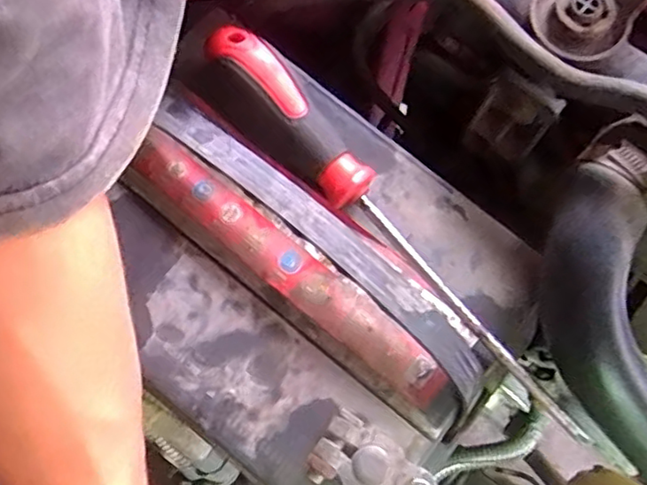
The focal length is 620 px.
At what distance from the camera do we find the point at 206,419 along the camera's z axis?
0.901 ft

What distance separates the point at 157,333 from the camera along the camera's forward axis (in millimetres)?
283

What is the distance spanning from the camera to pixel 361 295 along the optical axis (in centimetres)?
28.9

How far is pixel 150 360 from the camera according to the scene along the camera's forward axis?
281 millimetres

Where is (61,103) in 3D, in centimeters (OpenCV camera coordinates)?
(-8.0, -4.2, 19.0)

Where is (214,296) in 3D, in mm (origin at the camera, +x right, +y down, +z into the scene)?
(-50, 25, 288)

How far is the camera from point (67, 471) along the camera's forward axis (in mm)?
245

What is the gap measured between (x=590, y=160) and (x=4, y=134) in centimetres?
22.5

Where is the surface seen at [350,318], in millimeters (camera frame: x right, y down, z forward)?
(13, 35, 286)

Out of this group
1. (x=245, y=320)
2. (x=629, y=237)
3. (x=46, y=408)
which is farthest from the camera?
(x=245, y=320)

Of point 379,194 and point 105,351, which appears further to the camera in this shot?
point 379,194

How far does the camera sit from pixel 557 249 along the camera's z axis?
0.27m

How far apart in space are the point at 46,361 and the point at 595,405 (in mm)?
230

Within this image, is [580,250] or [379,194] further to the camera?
[379,194]

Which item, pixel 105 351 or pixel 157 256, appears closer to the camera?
pixel 105 351

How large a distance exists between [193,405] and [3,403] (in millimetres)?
78

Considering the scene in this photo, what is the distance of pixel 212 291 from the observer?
0.945 ft

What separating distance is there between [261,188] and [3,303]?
112mm

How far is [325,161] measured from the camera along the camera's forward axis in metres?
0.28

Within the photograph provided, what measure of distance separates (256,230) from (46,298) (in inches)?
4.29

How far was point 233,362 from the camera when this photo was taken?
28.1 cm

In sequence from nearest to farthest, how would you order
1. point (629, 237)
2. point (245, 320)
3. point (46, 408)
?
point (46, 408) → point (629, 237) → point (245, 320)
